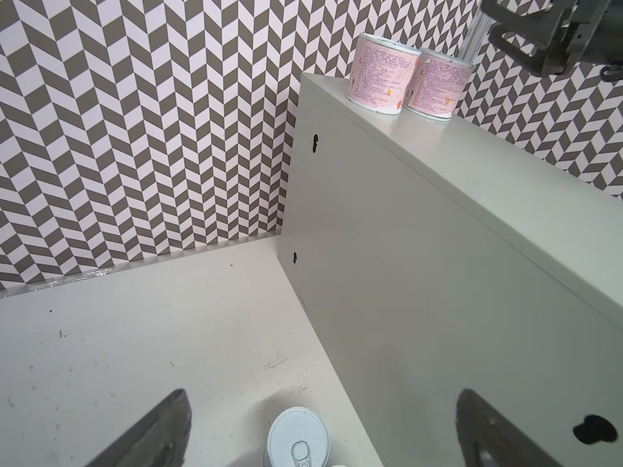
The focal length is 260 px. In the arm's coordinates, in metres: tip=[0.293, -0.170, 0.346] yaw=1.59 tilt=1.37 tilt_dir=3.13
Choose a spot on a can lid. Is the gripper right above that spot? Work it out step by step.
Can lid: pixel (298, 438)
Going straight down, the gripper lands: below the image
Gap right in the image ≈ 0.029 m
Gap up in the image ≈ 0.078 m
Image right, in the arm's axes = (cos(yaw), sin(yaw)) = (cos(1.59), sin(1.59)) = (-0.019, 1.000)
Image up, in the arm's axes = (-sin(yaw), cos(yaw)) = (-1.000, -0.019)
Move = gap right × image right + gap up × image up = 0.029 × (-0.019, 1.000) + 0.078 × (-1.000, -0.019) = (-0.079, 0.028) m
Goal = tip + move = (0.293, -0.170) + (-0.079, 0.028) = (0.214, -0.142) m
Length of the move = √((-0.079)² + 0.028²) = 0.084 m
Lined up (within 0.02 m)? 0.084 ≥ 0.02, so no
